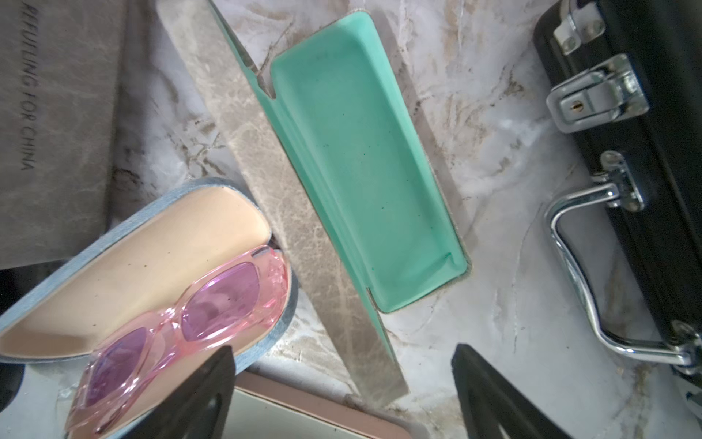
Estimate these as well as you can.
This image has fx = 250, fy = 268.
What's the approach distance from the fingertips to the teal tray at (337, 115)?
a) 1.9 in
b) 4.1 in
b)
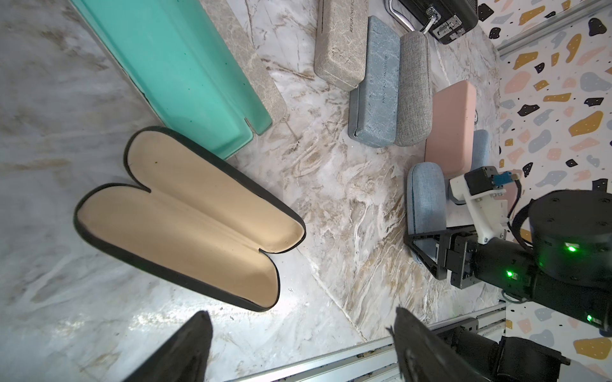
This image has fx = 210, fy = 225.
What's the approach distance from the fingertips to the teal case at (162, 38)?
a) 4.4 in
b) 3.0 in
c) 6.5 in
c)
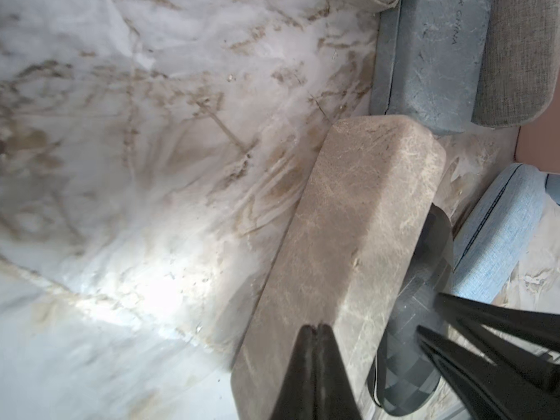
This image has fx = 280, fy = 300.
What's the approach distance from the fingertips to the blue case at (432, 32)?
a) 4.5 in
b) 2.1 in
a)
